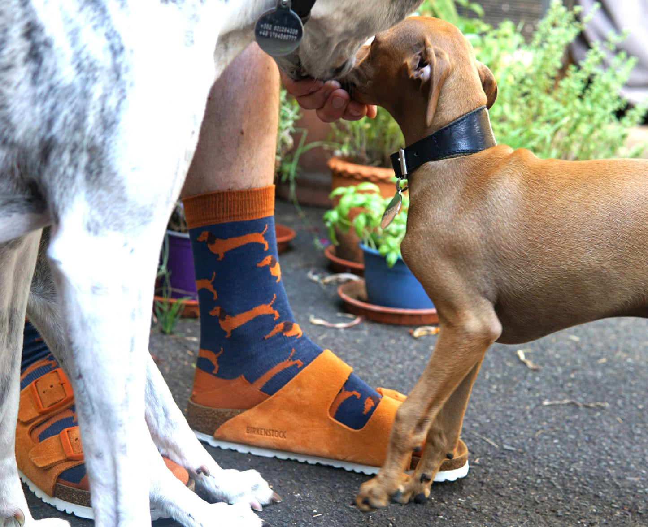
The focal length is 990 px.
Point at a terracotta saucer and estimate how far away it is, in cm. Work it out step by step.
Position in the image: (380, 312)
Endpoints: (337, 292), (437, 322)
Apparent span = √((437 - 337)² + (322 - 292)²) = 104 px
Physical span ≈ 14.0 cm
Distance = focal length · physical span / apparent span = 990 · 14.0 / 104 = 133.3 cm
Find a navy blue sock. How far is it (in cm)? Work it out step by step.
Position in the image: (250, 308)
Endpoints: (205, 194), (351, 427)
Apparent span = √((351 - 205)² + (427 - 194)²) = 275 px
Physical span ≈ 27.2 cm
Distance = focal length · physical span / apparent span = 990 · 27.2 / 275 = 97.9 cm
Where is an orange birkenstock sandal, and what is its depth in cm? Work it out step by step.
Position in the image: (311, 425)
Endpoints: (187, 410), (463, 442)
Apparent span = √((463 - 187)² + (442 - 410)²) = 278 px
Physical span ≈ 27.3 cm
Distance = focal length · physical span / apparent span = 990 · 27.3 / 278 = 97.2 cm
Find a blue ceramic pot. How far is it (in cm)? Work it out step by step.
Position in the image: (392, 283)
Endpoints: (360, 247), (428, 308)
Apparent span = √((428 - 360)² + (308 - 247)²) = 91 px
Physical span ≈ 12.3 cm
Distance = focal length · physical span / apparent span = 990 · 12.3 / 91 = 133.8 cm
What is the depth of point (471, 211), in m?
0.906
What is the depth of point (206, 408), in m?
0.994
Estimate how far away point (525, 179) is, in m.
0.913
